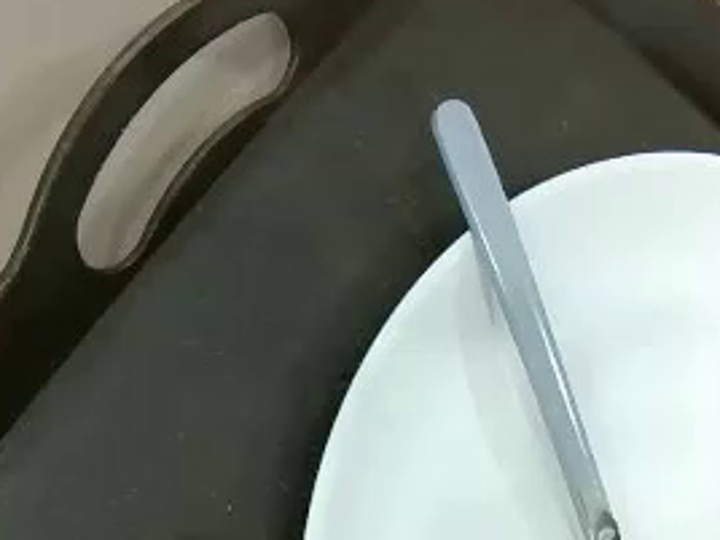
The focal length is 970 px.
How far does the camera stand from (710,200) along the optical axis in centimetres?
27.4

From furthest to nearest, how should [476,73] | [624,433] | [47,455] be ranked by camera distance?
[476,73] > [624,433] > [47,455]

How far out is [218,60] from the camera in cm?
27.1

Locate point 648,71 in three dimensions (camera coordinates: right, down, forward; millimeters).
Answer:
(94, -66, 305)

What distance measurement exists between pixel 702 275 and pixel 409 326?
0.095 meters

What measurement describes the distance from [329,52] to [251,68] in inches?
0.91

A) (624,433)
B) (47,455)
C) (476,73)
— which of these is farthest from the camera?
(476,73)

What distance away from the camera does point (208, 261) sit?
24.9 cm

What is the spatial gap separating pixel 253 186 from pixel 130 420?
0.070 meters

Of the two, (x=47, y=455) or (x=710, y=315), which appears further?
(x=710, y=315)

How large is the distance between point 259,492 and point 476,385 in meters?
0.061

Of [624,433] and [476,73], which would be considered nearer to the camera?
[624,433]

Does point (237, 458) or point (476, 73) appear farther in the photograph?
point (476, 73)

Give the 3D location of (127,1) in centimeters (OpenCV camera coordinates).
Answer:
(-6.5, -7.9, 26.9)

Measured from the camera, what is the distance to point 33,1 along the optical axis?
0.859 feet

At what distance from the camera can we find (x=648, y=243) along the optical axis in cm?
26.7

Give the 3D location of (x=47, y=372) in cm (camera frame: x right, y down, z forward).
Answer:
(-7.7, 2.4, 23.1)

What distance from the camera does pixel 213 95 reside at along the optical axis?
26.8 centimetres

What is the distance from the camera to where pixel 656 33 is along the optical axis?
300 millimetres

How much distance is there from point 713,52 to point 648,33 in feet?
0.071

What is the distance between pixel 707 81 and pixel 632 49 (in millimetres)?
27

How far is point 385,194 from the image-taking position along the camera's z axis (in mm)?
269

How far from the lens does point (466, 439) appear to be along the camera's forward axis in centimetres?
24.0
